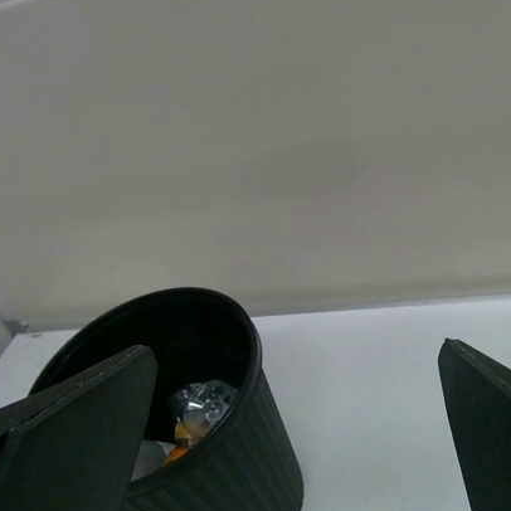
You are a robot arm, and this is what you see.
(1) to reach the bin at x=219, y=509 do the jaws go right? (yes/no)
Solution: no
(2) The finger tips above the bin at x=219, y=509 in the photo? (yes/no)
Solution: Yes.
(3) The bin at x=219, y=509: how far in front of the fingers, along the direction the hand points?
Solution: 5.8 centimeters from the fingertips.
